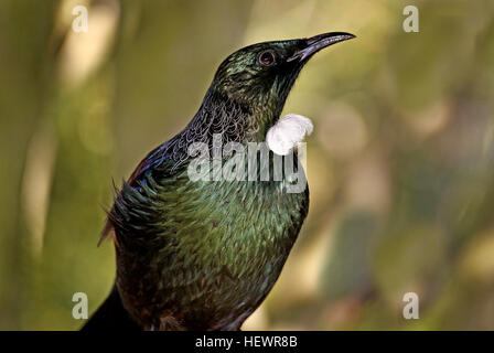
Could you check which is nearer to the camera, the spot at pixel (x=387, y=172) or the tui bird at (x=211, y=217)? tui bird at (x=211, y=217)
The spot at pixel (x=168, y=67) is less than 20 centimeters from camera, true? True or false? False.
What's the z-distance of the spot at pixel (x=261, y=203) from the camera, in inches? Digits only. 15.9
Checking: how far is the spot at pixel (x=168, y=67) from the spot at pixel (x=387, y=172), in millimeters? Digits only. 129
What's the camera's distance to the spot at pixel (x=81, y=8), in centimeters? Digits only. 46.6
